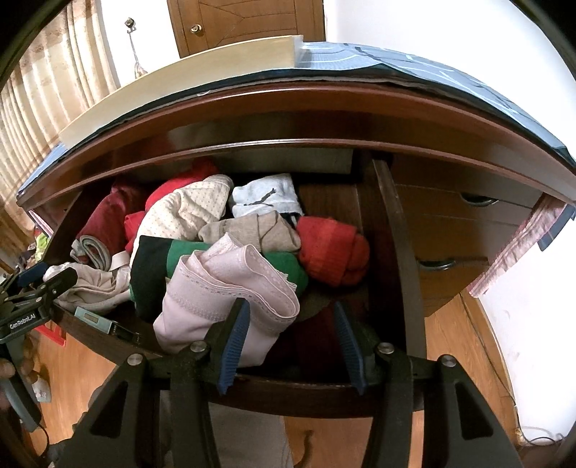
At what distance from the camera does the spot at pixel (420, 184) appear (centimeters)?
21.2 cm.

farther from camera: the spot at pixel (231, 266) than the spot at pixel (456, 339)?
Nope.

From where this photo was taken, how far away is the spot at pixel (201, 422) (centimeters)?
4.2 cm.

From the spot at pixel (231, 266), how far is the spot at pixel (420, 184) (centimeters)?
21.9 cm.

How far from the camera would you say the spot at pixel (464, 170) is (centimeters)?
17.9 cm.

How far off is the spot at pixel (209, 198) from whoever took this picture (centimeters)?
21.8 cm.

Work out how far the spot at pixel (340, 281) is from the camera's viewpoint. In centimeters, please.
17.3 cm.

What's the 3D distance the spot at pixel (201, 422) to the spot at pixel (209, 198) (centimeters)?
21.2 cm.

